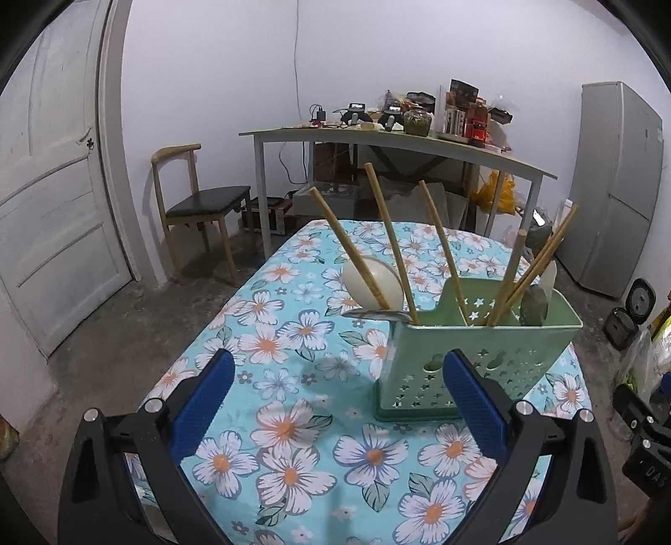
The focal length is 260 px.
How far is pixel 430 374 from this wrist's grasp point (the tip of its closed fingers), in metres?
0.11

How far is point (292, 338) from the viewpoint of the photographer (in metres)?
0.33

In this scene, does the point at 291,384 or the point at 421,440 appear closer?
the point at 421,440

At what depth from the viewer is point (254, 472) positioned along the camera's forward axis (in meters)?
0.18

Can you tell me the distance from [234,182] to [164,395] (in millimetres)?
1653

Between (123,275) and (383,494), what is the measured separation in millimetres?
1686

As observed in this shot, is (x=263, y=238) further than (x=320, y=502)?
Yes

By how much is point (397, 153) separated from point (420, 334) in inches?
70.86

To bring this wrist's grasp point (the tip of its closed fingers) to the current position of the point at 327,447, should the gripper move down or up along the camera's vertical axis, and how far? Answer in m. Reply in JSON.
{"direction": "down", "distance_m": 0.122}

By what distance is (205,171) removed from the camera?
1309 millimetres

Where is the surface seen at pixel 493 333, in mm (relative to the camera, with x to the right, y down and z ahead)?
(114, 37, 159)

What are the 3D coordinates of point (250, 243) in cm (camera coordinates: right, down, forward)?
(-56.7, -25.9, 163.6)

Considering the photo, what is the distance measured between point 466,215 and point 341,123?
0.93 m

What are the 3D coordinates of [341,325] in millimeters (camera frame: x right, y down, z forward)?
(8, 58, 350)

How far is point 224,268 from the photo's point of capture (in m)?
1.37

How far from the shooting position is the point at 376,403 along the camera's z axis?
0.25 meters

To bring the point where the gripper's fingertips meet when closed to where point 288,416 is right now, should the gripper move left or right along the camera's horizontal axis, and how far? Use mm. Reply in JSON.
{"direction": "left", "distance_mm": 49}

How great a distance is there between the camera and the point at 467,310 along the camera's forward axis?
22.9cm

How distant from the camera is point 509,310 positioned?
0.21 metres

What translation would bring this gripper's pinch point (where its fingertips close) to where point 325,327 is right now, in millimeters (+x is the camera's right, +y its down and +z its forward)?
(-13, 26, 216)

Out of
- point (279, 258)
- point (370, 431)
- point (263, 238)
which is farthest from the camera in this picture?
point (263, 238)

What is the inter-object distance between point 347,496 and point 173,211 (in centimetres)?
126.0

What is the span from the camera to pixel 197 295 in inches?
46.01

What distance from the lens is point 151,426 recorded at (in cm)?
5.3

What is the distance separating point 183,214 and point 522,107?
243.8 centimetres

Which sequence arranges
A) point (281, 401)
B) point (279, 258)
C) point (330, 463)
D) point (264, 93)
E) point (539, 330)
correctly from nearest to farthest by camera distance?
point (539, 330)
point (330, 463)
point (281, 401)
point (279, 258)
point (264, 93)

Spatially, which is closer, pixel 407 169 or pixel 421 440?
pixel 421 440
